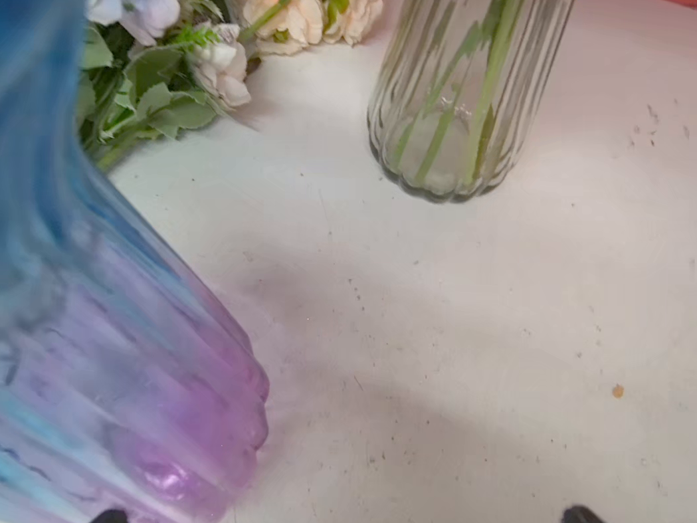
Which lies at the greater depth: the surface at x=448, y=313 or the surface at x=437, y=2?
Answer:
surface at x=448, y=313
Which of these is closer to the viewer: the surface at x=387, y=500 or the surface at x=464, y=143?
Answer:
surface at x=387, y=500
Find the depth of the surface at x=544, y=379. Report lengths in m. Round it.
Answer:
0.25
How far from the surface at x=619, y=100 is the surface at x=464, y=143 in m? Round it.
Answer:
0.19
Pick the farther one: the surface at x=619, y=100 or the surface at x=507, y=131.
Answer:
surface at x=619, y=100
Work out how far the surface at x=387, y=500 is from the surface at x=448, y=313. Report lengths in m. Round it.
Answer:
0.10
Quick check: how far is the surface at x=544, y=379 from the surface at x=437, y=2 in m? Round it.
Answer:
0.19
